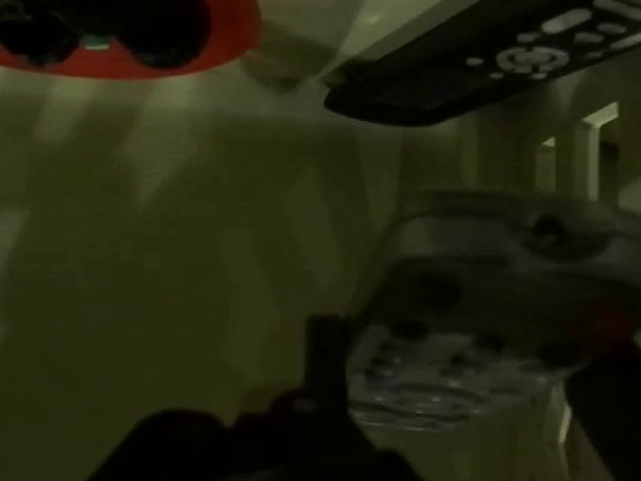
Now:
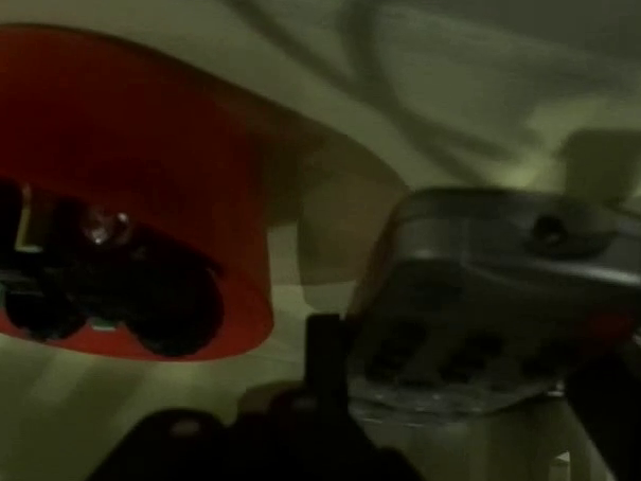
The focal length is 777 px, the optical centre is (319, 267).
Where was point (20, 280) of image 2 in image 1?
[6, 3]
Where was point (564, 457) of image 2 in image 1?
[549, 142]
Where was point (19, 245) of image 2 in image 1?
out of view
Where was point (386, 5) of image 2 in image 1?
out of view
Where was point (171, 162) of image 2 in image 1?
out of view
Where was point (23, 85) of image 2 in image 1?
out of view
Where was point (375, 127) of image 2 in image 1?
out of view
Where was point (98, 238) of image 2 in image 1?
out of view
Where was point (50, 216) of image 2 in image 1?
out of view
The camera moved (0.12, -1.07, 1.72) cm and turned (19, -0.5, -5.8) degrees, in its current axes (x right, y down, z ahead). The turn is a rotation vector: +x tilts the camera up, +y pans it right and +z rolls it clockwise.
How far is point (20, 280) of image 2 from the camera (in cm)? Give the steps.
Same point in image 1: (6, 3)
Lens distortion: small
With the camera's turn undone = (6, 3) rotated by (-19, 0.5, 5.8) degrees = (46, 243)
Shift in y = 243 - 280 = -37 px
Pixels from centre = 243 - 267 = -24 px
Depth = (focal length × move down - pixels from centre × move ahead) / shift = (777 × (-1.07) - (-24) × 1.72) / (-37) = (-831.39 - (-41.28)) / (-37) = -790.11 / (-37) = 21.4 cm
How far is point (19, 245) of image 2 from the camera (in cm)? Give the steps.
Same point in image 1: out of view, so can't triangulate
Depth ≈ 18.4 cm
